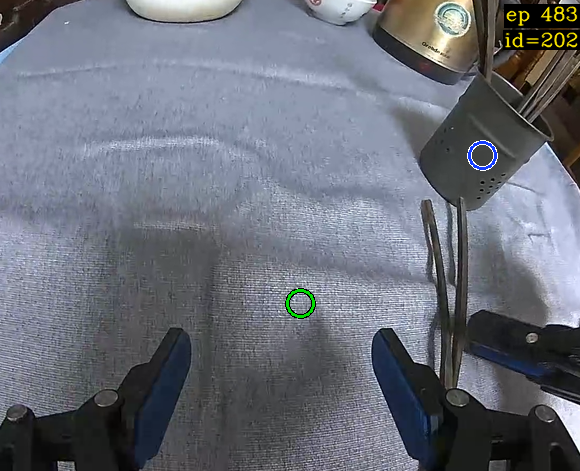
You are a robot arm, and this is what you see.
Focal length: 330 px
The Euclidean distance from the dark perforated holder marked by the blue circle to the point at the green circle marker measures 17.2 cm.
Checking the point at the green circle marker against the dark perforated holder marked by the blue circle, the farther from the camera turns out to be the dark perforated holder marked by the blue circle.
